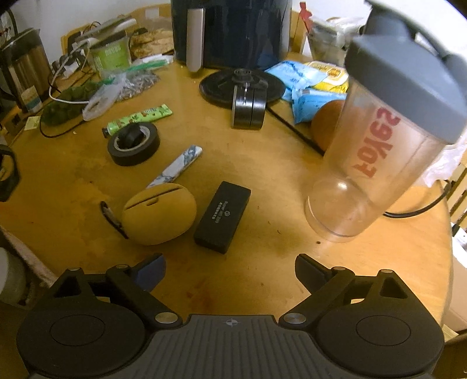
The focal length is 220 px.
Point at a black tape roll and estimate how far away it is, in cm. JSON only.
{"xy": [132, 146], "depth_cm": 25.8}
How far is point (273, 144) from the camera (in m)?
0.28
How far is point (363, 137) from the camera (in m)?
0.11
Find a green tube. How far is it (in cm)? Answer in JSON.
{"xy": [151, 115], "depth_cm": 29.7}
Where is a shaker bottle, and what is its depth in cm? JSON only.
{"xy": [404, 109], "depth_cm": 7.3}
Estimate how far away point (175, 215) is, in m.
0.18
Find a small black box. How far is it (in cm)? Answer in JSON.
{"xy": [218, 225], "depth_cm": 19.8}
